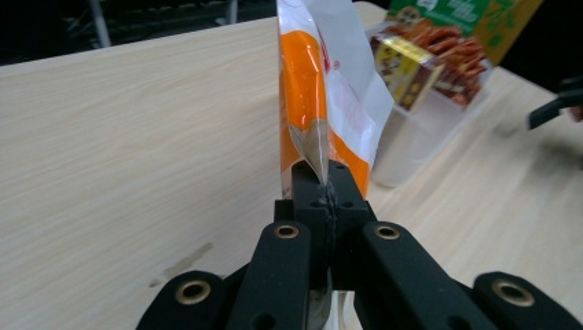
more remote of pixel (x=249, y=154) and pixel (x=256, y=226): Pixel (x=249, y=154).
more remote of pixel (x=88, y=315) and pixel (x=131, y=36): Pixel (x=131, y=36).
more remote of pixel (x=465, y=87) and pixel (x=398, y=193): Pixel (x=465, y=87).
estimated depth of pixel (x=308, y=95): 10 centimeters.
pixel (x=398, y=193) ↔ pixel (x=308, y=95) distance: 23 centimeters.
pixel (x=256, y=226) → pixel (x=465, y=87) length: 33 centimeters.
